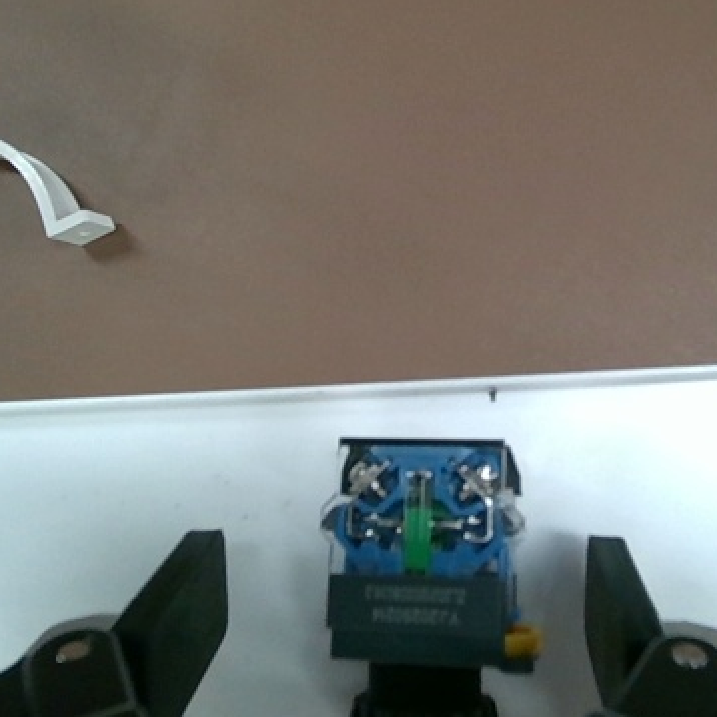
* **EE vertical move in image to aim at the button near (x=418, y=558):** up
